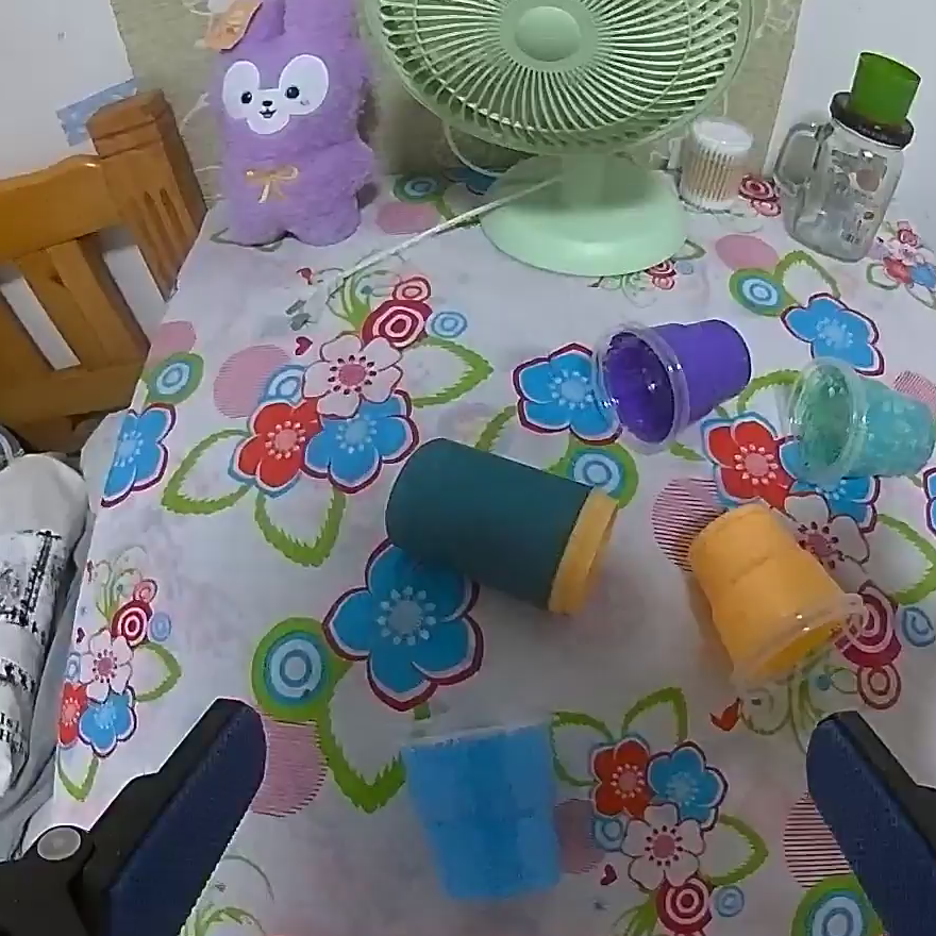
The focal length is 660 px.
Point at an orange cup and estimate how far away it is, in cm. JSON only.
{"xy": [776, 609], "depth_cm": 28.3}
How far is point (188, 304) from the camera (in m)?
0.473
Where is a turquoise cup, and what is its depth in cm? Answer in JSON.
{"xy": [853, 427], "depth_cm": 33.7}
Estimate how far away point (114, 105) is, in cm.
40.3
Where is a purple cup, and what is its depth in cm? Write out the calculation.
Position in the image: (687, 364)
Edges: (642, 325), (704, 414)
Size in the image = sqrt((704 - 642)^2 + (414 - 325)^2) = 108 px
Real size ≈ 6.3 cm
Distance from the camera = focal length * real size / size in the image = 660 * 6.3 / 108 = 38.5 cm
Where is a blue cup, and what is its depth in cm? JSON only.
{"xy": [481, 787], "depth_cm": 24.7}
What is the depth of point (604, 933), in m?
0.268
